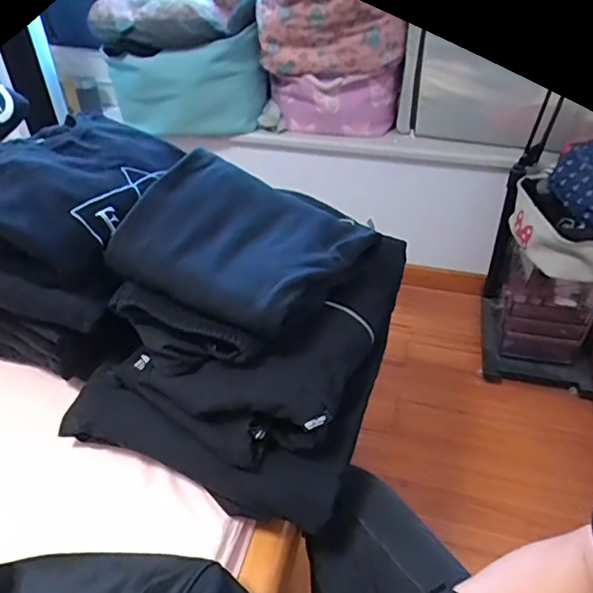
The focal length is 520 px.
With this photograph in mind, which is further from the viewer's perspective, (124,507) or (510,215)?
(510,215)

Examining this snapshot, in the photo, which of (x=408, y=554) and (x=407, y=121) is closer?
(x=408, y=554)

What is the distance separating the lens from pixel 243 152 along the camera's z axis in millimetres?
1676

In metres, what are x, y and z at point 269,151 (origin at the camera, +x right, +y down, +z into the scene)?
(-0.086, -0.461, 1.641)

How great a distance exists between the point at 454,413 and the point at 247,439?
98.9 cm

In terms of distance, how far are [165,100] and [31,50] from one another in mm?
368

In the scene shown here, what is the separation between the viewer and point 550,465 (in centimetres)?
124.9

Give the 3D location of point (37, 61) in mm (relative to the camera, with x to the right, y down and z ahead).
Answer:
(-717, -651, 1432)

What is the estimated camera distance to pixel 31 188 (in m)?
0.60

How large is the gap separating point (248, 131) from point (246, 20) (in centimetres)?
31.2

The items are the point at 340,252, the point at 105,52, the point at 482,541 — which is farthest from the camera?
the point at 105,52

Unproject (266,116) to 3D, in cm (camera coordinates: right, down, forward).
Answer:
(-9.5, -56.7, 163.1)

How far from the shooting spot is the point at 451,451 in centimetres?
130.6

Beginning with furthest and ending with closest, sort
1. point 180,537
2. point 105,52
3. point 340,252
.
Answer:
point 105,52
point 340,252
point 180,537

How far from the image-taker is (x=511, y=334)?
1.47 m

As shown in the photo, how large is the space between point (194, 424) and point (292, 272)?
0.20 meters

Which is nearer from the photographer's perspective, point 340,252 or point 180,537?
point 180,537

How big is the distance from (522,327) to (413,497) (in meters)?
0.58

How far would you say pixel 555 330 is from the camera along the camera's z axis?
139.2 centimetres

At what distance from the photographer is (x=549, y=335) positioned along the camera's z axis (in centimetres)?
140.8

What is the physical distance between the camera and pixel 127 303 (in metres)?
0.59

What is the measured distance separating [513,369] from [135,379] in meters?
1.17

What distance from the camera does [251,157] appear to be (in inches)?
66.16
